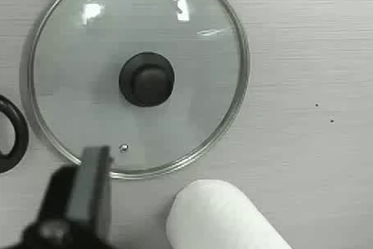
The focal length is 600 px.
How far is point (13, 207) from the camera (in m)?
0.68
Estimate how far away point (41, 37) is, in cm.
62.5
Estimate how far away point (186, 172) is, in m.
0.72
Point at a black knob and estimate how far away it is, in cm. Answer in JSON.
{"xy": [150, 84], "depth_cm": 61.4}
